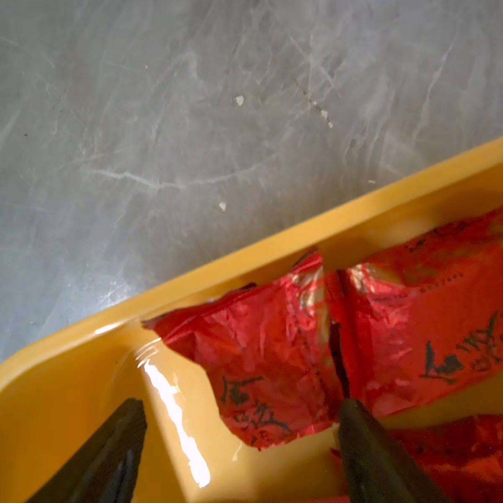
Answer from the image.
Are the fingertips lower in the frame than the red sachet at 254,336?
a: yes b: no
a
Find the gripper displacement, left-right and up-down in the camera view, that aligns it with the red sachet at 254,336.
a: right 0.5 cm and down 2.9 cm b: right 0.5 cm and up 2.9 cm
b
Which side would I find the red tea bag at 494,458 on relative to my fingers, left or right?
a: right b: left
a
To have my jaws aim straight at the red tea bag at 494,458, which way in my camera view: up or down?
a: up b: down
b
